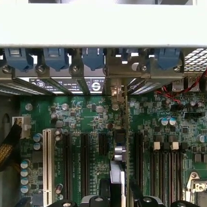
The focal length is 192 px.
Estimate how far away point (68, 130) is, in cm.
22.2
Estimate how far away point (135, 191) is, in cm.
11.0
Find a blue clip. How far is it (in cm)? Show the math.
Location: (55, 58)
Opposite edges: (45, 60), (68, 58)
Span in pixels = √((68 − 45)² + (60 − 58)²) = 23 px
Real span ≈ 1.2 cm
Depth = focal length × real span / span in pixels = 192 × 1.2 / 23 = 10.0 cm
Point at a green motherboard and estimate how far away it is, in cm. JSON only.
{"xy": [89, 114], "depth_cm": 22.4}
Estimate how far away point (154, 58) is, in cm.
11.1
